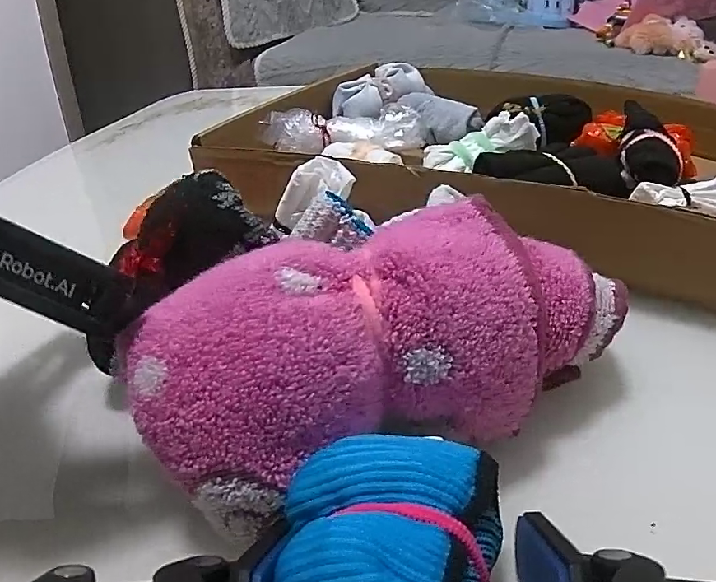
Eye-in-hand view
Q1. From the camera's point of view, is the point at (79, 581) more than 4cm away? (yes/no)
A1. yes

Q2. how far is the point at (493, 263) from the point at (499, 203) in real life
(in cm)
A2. 10.5cm

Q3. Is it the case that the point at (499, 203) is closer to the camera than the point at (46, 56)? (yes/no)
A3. yes

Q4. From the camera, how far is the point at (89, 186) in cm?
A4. 49.0cm

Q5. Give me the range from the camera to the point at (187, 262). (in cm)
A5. 20.7cm

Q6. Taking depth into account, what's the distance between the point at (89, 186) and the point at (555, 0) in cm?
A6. 130.1cm

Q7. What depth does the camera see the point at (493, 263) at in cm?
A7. 16.1cm

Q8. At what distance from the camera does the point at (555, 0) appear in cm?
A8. 136.9cm

